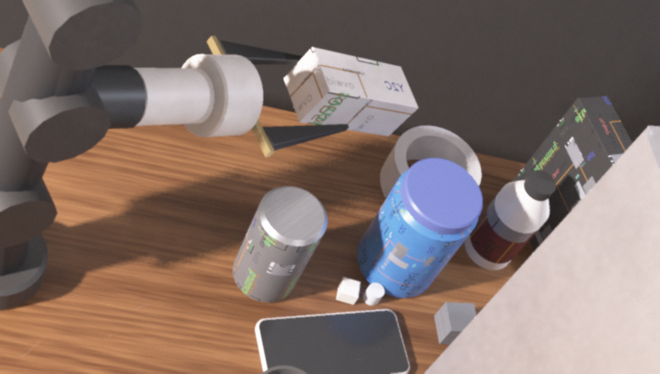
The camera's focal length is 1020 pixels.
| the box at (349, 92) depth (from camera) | 97.3 centimetres |
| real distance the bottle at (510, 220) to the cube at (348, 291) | 18.5 centimetres |
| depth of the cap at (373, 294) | 104.9 centimetres |
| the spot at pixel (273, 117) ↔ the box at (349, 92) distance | 20.7 centimetres |
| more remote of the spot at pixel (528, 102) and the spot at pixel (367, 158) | The spot at pixel (528, 102) |
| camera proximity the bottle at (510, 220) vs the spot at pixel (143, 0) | The bottle at (510, 220) |
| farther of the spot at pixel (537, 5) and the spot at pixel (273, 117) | The spot at pixel (537, 5) |
